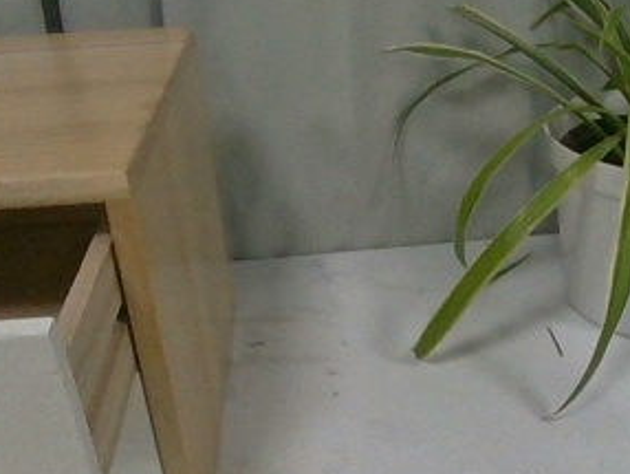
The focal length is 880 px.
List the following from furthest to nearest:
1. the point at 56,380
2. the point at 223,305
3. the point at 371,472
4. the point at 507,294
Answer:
the point at 507,294, the point at 223,305, the point at 371,472, the point at 56,380

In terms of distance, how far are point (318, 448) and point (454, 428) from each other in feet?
0.274

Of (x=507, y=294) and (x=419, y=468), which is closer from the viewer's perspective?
(x=419, y=468)

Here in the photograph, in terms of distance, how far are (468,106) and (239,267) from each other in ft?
0.738

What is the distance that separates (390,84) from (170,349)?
1.086 feet

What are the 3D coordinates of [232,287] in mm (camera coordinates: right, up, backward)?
(-60, -38, -650)

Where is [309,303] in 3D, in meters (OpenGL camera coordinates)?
(-0.004, -0.051, -0.669)

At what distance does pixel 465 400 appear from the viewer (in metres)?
0.545

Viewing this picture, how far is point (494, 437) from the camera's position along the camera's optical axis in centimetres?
50.9

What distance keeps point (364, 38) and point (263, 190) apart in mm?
142

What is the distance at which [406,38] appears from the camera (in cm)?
64.3

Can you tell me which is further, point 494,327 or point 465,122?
point 465,122

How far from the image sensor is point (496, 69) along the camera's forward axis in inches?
25.82

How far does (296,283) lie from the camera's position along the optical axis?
0.699 metres

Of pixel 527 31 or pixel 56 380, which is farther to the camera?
pixel 527 31

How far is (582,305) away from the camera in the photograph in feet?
2.024

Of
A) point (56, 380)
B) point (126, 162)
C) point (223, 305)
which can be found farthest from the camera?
point (223, 305)

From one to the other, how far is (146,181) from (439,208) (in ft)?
1.229

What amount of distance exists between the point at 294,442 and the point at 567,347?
20.2 cm

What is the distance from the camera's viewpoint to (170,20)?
2.044 feet

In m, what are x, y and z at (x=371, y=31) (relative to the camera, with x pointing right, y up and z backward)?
(0.041, 0.145, -0.640)

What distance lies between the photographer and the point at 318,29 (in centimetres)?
63.7

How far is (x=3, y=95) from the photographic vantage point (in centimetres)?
46.1
